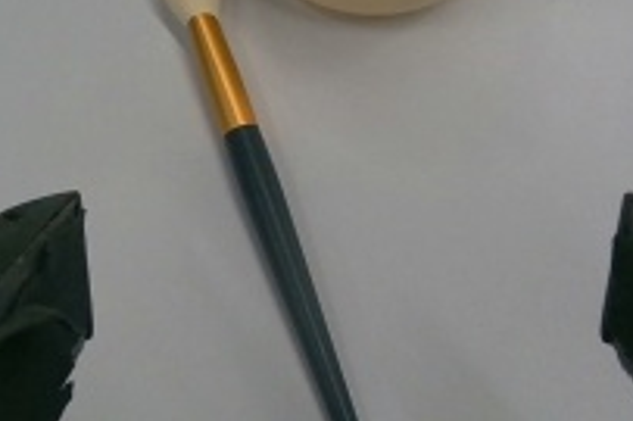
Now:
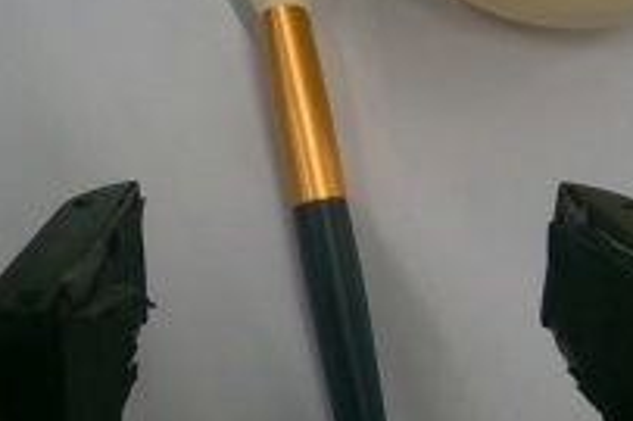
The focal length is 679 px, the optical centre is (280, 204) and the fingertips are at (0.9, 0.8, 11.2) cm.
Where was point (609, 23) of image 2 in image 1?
[416, 6]
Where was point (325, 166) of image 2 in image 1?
[242, 108]
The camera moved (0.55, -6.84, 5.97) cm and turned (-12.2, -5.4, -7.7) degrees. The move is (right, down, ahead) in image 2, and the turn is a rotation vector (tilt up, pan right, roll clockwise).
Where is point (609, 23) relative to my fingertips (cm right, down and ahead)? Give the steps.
Same point in image 1: (416, 6)
Lens distortion: small
Corrected for the turn = (416, 6) rotated by (12.2, 5.4, 7.7) degrees = (539, -144)
Shift in y = -144 − 23 = -167 px
Pixels from centre = -144 − 204 = -348 px
Depth = (focal length × move down − pixels from centre × move ahead) ÷ shift = (679 × (-6.84) − (-348) × 5.97) ÷ (-167) = (-4644.36 − (-2077.56)) ÷ (-167) = -2566.8 ÷ (-167) = 15.4 cm
Right of the camera = (x − centre x) × depth ÷ focal length = (609 − 280) × 15.4 ÷ 679 = 7.5 cm
Down from the camera = (y − centre y) × depth ÷ focal length = (23 − 204) × 15.4 ÷ 679 = -4.1 cm
From the fingertips = (right, down, depth) − fingertips = (7.5, -4.1, 15.4) − (0.9, 0.8, 11.2) = (6.6, -4.9, 4.2) cm
If I closed now, would that point be between the fingertips? no
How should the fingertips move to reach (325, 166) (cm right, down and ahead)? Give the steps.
Same point in image 1: (242, 108)
Lens distortion: small
Corrected for the turn = (242, 108) rotated by (12.2, 5.4, 7.7) degrees = (330, -46)
Shift in y = -46 − 166 = -212 px
Pixels from centre = -46 − 204 = -250 px
Depth = (focal length × move down − pixels from centre × move ahead) ÷ shift = (679 × (-6.84) − (-250) × 5.97) ÷ (-212) = (-4644.36 − (-1492.5)) ÷ (-212) = -3151.86 ÷ (-212) = 14.9 cm
Right of the camera = (x − centre x) × depth ÷ focal length = (325 − 280) × 14.9 ÷ 679 = 1.0 cm
Down from the camera = (y − centre y) × depth ÷ focal length = (166 − 204) × 14.9 ÷ 679 = -0.8 cm
From the fingertips = (right, down, depth) − fingertips = (1.0, -0.8, 14.9) − (0.9, 0.8, 11.2) = (0.1, -1.6, 3.7) cm
If I closed now, would that point be between the fingertips? no
